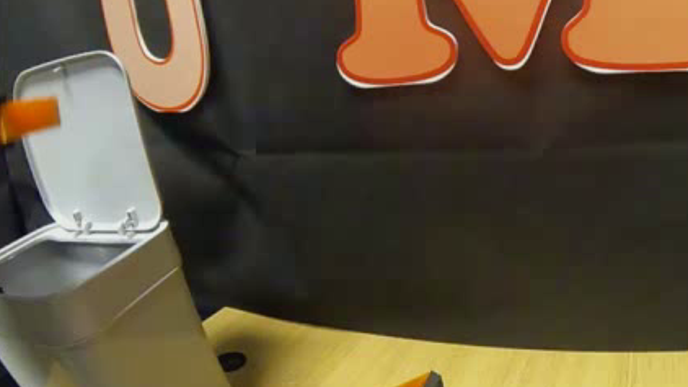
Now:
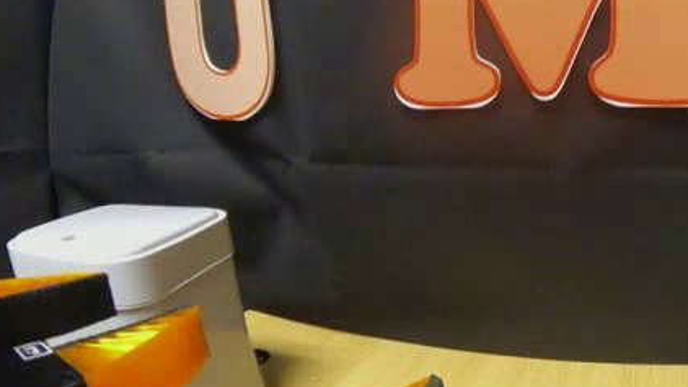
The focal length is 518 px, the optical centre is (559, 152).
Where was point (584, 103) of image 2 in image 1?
[558, 71]
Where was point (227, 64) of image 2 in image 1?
[163, 51]
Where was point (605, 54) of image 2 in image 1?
[580, 12]
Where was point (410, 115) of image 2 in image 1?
[359, 95]
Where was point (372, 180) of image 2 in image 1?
[328, 169]
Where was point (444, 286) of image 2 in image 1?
[419, 279]
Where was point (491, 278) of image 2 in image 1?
[469, 270]
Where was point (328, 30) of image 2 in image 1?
[264, 4]
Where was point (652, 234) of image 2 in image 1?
[646, 217]
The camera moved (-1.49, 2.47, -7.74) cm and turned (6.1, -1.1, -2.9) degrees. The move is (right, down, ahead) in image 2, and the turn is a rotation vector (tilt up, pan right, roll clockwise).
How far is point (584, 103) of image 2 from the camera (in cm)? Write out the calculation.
In image 1: (558, 71)
Lens distortion: too large to triangulate
Estimated depth ≈ 51.8 cm
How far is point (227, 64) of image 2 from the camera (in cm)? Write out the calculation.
In image 1: (163, 51)
Lens distortion: too large to triangulate
Estimated depth ≈ 57.2 cm
